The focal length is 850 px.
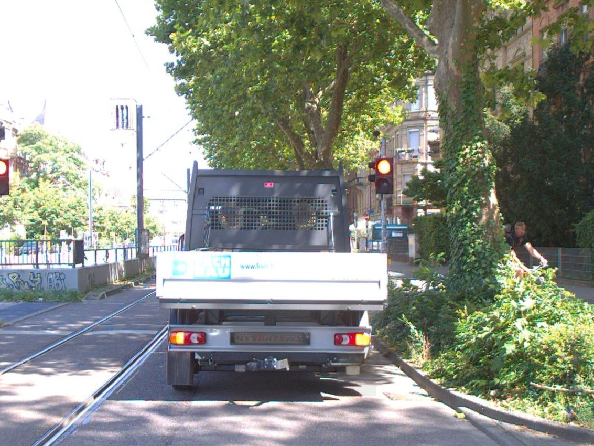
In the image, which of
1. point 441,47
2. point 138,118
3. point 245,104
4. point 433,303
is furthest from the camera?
point 138,118

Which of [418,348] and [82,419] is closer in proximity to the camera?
[82,419]

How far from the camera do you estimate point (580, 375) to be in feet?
23.8

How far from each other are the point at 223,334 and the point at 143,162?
2968 cm

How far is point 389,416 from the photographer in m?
7.47

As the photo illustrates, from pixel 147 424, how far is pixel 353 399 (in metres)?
2.13

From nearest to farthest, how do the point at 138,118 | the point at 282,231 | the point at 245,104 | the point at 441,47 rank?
the point at 282,231
the point at 441,47
the point at 245,104
the point at 138,118

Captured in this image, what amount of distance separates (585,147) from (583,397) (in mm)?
22081

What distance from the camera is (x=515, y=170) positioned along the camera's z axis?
2818 cm

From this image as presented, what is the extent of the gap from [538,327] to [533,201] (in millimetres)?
20160

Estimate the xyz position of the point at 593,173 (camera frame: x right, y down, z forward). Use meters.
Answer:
(9.12, -1.44, 26.42)

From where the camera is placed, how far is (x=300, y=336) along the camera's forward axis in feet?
26.1

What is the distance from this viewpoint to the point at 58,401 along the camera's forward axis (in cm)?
799

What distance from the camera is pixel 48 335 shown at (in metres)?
13.8

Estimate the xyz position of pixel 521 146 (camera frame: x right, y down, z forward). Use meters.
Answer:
(7.27, -2.36, 27.73)

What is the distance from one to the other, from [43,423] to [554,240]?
25354 mm

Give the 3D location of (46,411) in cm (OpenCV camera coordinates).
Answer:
(-227, 162, 758)

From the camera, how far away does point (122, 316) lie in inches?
678

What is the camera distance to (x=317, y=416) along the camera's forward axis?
7503 mm

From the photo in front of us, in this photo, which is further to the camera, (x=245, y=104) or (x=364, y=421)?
(x=245, y=104)

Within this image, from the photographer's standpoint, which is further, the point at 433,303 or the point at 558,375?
the point at 433,303

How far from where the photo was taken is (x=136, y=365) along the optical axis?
33.5 feet

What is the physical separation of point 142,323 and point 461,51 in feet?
23.7
